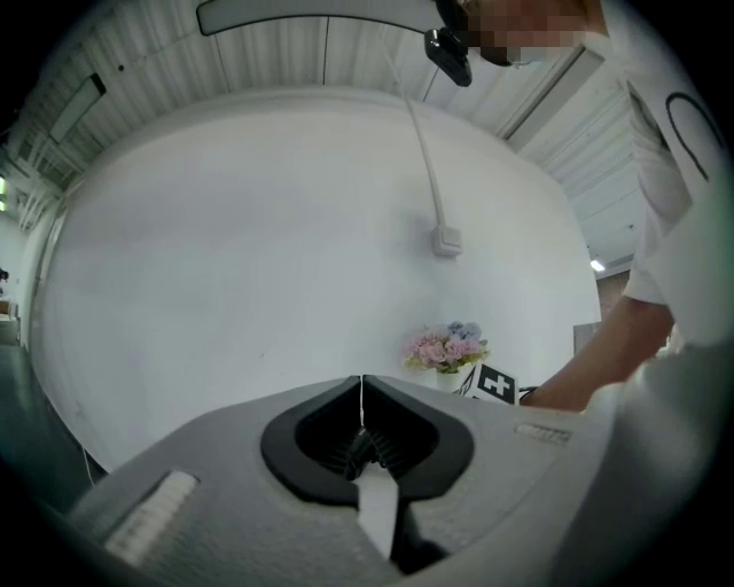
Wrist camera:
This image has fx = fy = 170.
What margin of depth does the spot at pixel x=364, y=180 have over the spot at pixel x=295, y=382? Use a full sentence.
The spot at pixel x=364, y=180 is farther from the camera than the spot at pixel x=295, y=382 by 0.159 m.

Please tell me the depth of the spot at pixel x=344, y=214 as seen from the camera. Use a full sentence.
Looking through the camera, the spot at pixel x=344, y=214 is about 0.507 m away.

Estimate the camera's range to the spot at pixel x=236, y=195. Use a full sentence.
The spot at pixel x=236, y=195 has a depth from the camera of 0.464 m.

Is the spot at pixel x=376, y=219 less than 0.4 m out from the lens?
no

What's the camera depth reading for the spot at pixel x=299, y=253? Use a full sentence.
The photo places the spot at pixel x=299, y=253 at a depth of 0.459 m.

In this picture, how far from the camera is the spot at pixel x=342, y=283? Use a full sentence.
Measured from the camera, the spot at pixel x=342, y=283 is 0.461 m away.

need distance the spot at pixel x=344, y=214 to the spot at pixel x=299, y=253
Use a full sentence.
Going straight from the spot at pixel x=344, y=214 to the spot at pixel x=299, y=253 covers 0.184 m.

